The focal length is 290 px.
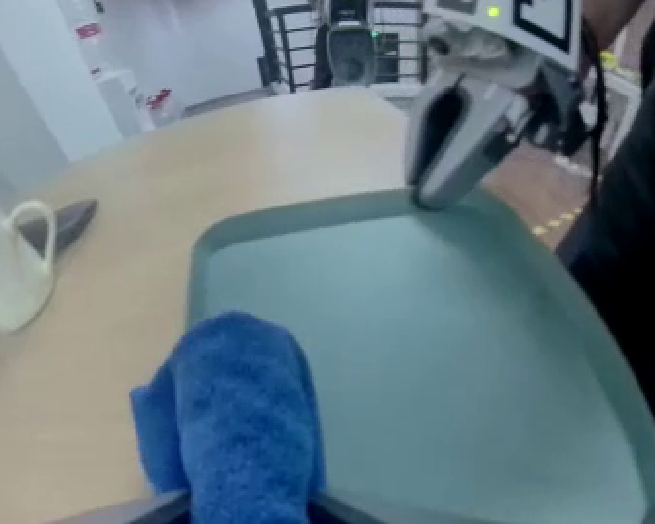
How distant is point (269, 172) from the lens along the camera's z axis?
30.2 centimetres

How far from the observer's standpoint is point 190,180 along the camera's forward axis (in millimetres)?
307

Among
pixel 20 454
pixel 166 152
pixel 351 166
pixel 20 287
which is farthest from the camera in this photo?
pixel 166 152

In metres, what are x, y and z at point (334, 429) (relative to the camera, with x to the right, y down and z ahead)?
(0.007, 0.074, 0.121)

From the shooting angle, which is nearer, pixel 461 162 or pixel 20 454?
pixel 20 454

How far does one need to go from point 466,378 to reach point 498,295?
6.6 cm

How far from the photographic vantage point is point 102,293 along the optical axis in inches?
7.34

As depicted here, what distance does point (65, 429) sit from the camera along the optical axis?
0.105 metres

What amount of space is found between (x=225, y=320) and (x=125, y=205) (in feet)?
0.878

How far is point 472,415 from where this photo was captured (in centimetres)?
12.9

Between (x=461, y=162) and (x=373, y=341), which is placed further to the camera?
(x=461, y=162)

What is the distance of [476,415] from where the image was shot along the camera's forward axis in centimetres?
12.9

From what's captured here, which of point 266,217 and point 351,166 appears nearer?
point 266,217

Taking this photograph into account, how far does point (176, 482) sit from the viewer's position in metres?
0.078

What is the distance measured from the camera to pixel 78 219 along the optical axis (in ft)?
0.817

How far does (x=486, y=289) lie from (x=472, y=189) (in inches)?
3.75

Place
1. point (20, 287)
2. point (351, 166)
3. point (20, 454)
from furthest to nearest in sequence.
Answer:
point (351, 166) > point (20, 287) > point (20, 454)

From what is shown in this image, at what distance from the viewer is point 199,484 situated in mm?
67

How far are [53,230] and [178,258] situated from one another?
114 millimetres

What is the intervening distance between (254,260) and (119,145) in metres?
0.454

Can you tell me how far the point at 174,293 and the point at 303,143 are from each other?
24.3cm

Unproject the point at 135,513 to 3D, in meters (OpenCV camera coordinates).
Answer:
(-0.052, 0.072, 0.051)

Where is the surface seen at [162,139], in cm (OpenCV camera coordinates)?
(-24.6, -21.2, 42.4)
